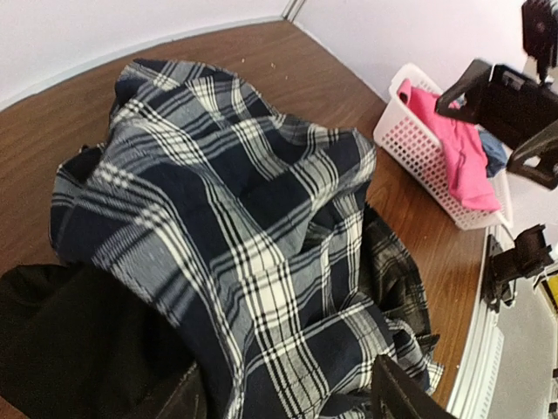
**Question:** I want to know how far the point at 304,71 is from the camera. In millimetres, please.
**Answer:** Depth: 521 mm.

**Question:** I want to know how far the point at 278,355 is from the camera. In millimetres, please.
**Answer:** Depth: 179 mm.

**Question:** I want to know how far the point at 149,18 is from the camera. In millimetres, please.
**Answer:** Depth: 353 mm.

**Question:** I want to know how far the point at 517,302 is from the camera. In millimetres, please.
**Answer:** Depth: 541 mm.

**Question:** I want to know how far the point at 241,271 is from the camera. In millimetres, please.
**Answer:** Depth: 172 mm.

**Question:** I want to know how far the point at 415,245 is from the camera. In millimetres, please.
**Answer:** Depth: 435 mm.

